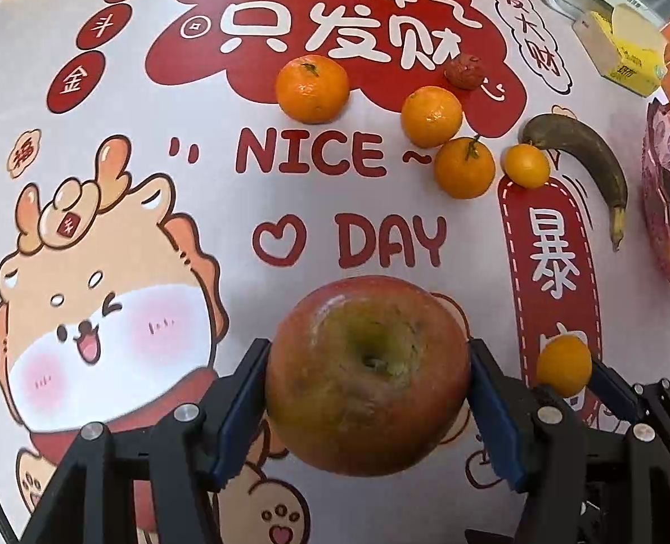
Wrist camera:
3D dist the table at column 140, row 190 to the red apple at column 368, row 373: 7 in
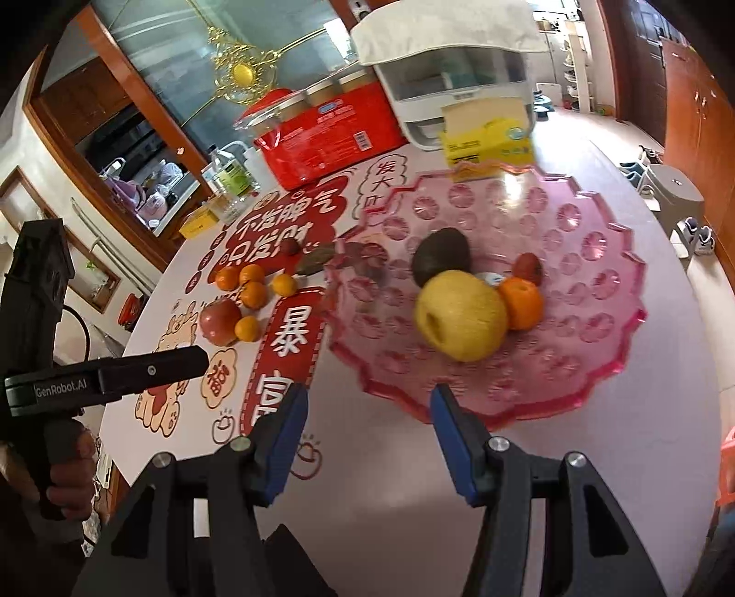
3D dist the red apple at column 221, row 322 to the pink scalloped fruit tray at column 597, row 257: 17 in
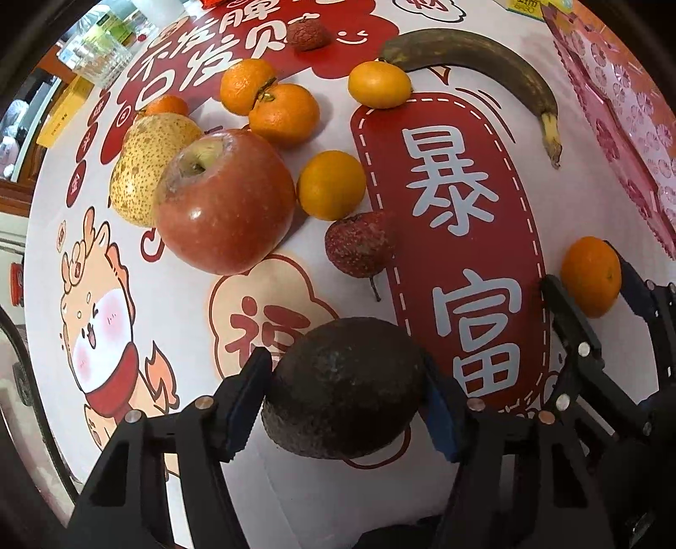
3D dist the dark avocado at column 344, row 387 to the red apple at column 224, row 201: 3 in
